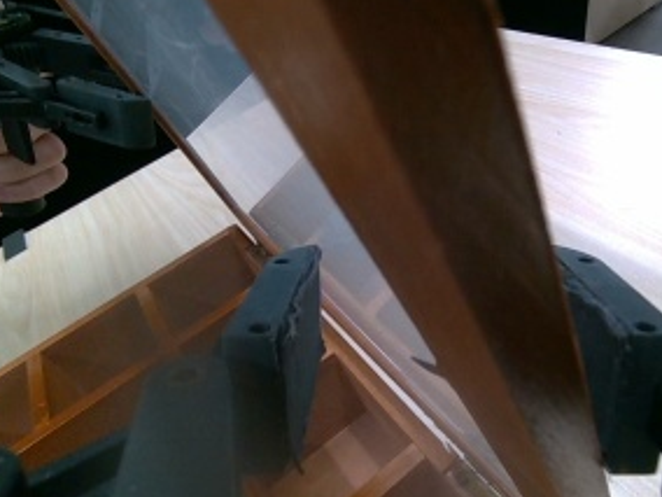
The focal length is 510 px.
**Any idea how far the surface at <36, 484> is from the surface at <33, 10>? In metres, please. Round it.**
0.29 m

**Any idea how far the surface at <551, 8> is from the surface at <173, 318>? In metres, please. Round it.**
1.32 m

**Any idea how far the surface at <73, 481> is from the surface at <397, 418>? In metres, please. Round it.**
0.13 m

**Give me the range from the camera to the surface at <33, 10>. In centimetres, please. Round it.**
28 cm

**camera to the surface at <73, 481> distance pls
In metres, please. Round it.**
0.07 m

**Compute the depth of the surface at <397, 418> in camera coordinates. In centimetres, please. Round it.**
18 cm

